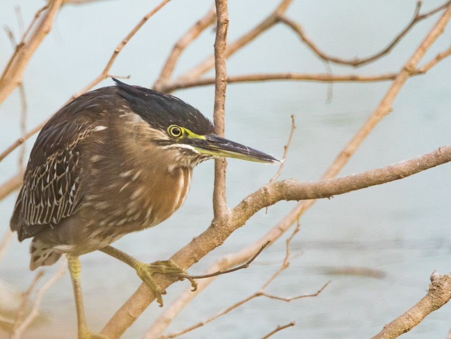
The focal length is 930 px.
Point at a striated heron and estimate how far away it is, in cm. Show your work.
Position in the image: (111, 181)
Edge pixels: (33, 269), (178, 98)
Apparent size = √((178 − 33)² + (269 − 98)²) = 224 px
Actual size ≈ 17.5 cm
Depth = focal length × actual size ÷ apparent size = 930 × 17.5 ÷ 224 = 72.7 cm
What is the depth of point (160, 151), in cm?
68.9
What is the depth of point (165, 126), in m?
0.675
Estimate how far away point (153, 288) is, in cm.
69.9
